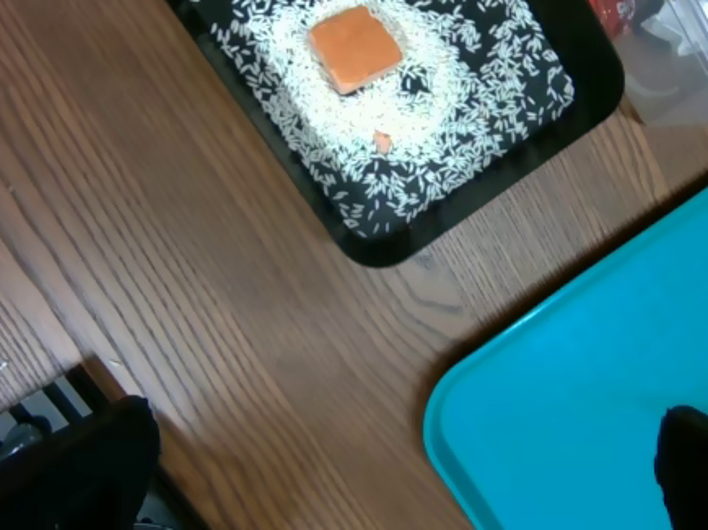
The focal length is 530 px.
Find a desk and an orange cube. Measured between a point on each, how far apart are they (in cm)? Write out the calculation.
Desk: pixel (131, 238), depth ≈ 29.7 cm
Orange cube: pixel (355, 44), depth ≈ 28.1 cm
Offset in the image plane ≈ 16.5 cm
Depth offset = 29.7 - 28.1 = 1.6 cm
Total distance = sqrt(offset in the image plane^2 + depth offset^2) = sqrt(16.5^2 + 1.6^2) = 16.6 cm
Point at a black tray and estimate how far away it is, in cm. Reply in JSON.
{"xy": [373, 246], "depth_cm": 31.7}
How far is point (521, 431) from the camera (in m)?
0.35
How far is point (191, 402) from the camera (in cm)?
31.1
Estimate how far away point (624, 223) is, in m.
0.35
